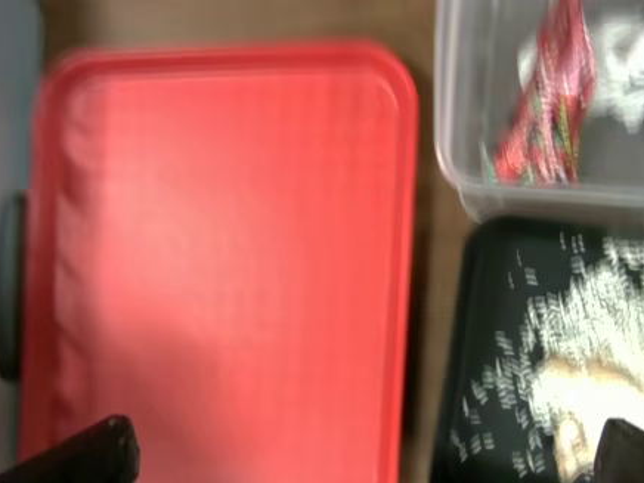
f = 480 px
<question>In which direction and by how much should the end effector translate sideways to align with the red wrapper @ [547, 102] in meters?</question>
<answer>right 0.101</answer>
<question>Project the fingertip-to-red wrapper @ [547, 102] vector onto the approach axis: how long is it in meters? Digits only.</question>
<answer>0.212</answer>
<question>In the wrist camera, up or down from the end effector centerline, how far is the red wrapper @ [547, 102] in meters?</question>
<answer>up 0.043</answer>
